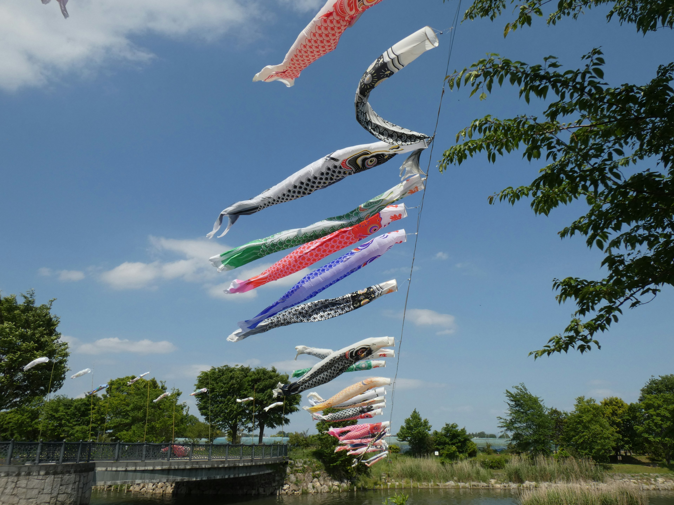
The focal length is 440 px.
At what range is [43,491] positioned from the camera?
44.8 feet

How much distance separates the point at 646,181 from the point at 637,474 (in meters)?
40.2

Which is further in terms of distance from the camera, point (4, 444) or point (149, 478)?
point (149, 478)

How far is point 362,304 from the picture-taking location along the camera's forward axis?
10750 mm

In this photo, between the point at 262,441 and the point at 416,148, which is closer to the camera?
the point at 416,148

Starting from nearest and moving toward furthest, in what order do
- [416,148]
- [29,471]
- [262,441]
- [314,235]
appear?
[416,148]
[314,235]
[29,471]
[262,441]

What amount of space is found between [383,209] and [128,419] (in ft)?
108

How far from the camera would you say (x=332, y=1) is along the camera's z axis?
6.14m

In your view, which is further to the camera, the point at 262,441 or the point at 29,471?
the point at 262,441

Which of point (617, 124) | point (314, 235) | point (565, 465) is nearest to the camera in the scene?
point (617, 124)

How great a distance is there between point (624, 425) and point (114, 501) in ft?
154

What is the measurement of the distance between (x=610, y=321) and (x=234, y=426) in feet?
134

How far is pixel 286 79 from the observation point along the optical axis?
24.3 feet

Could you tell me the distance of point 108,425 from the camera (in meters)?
33.7

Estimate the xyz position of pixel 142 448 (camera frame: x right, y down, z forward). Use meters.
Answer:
(-8.13, 8.19, 18.33)

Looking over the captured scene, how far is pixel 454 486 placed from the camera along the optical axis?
104ft

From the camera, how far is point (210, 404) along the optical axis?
39469 mm

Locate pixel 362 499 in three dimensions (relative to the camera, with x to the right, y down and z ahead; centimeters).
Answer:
(160, 1537, 2733)

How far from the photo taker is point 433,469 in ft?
108

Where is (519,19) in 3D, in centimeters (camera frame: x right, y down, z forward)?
(230, -293, 554)

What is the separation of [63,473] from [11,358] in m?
15.1

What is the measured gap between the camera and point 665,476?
34625mm

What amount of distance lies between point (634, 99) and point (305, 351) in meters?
11.6
